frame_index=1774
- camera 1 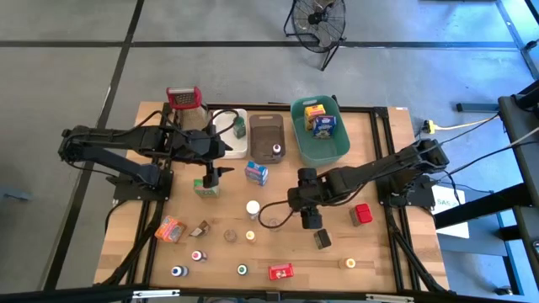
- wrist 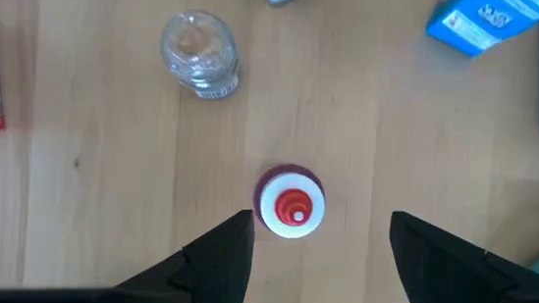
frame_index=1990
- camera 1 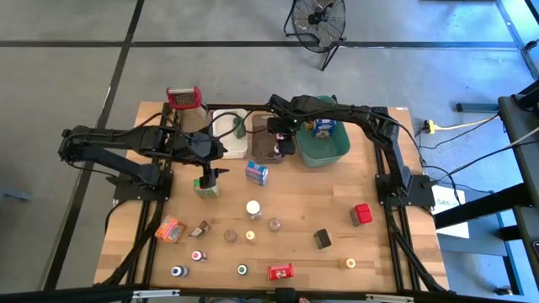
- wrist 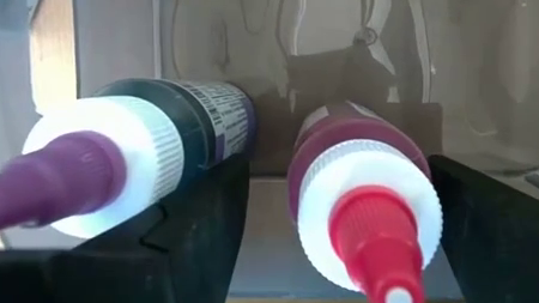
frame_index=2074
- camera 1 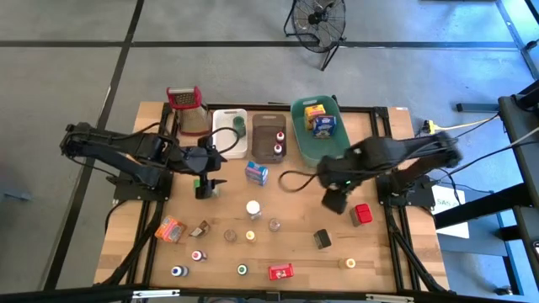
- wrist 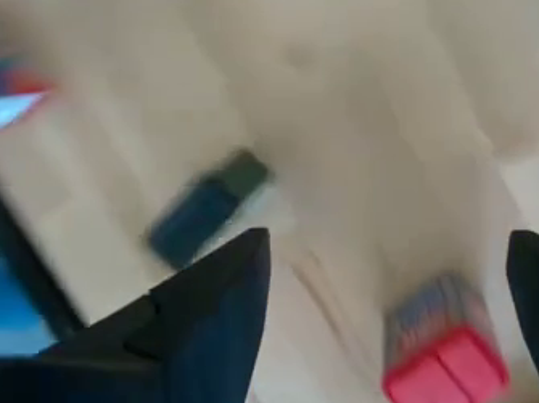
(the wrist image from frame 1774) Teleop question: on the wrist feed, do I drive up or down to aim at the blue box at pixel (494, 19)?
Up, toward the blue box at pixel (494, 19).
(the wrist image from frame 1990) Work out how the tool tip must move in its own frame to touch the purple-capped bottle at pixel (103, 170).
Shift 0.045 meters to the left, 0.022 meters up and 0.037 meters back.
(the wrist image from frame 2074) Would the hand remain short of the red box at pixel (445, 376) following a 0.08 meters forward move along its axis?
yes
